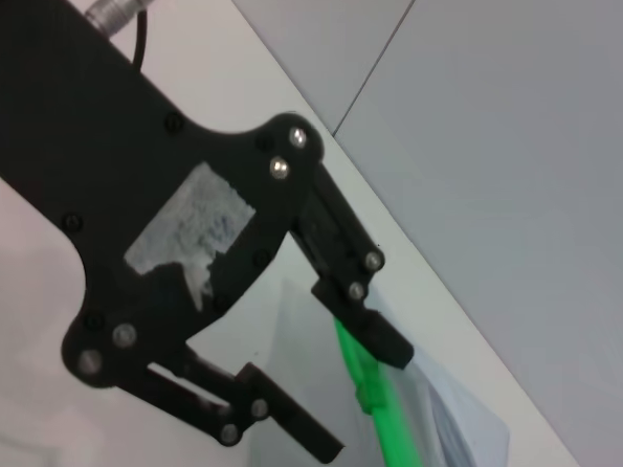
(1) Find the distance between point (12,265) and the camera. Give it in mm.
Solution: approx. 350 millimeters
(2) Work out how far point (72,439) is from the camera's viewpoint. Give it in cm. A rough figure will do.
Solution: approx. 30 centimeters
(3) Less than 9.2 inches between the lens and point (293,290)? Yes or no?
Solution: no
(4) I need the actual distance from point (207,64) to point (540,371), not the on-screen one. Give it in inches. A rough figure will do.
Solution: approx. 15 inches
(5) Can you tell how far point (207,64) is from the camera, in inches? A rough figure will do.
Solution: approx. 23 inches
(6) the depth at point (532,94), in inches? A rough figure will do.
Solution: approx. 17 inches
